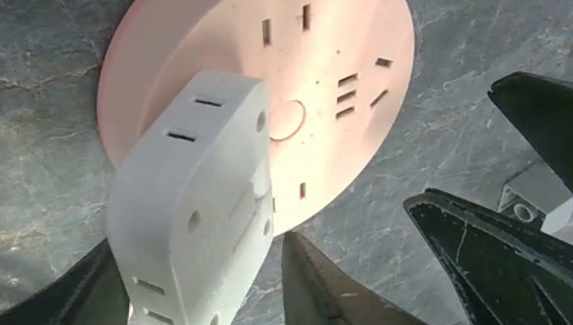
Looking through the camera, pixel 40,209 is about 17.0cm away.
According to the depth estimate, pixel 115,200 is 11.1cm from the camera.
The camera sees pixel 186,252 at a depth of 11.8cm.
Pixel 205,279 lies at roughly 13.1cm from the camera.
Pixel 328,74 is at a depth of 17.0cm.
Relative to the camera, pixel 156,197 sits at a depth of 10.9cm.
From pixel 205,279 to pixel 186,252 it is 1.6cm.
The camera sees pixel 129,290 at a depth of 12.3cm.
